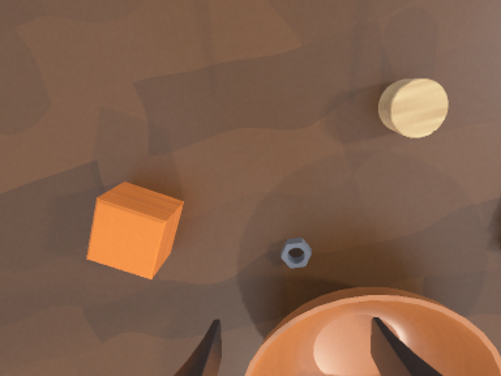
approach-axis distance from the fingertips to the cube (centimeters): 4.3
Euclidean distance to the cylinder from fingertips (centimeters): 11.8
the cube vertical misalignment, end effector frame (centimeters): 3.8 up
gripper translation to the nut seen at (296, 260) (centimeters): 0.5 to the right; 1.1 up; 7.5 forward
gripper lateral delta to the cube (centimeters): 8.1 to the left
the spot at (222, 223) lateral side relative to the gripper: left
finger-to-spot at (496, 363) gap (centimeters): 11.5
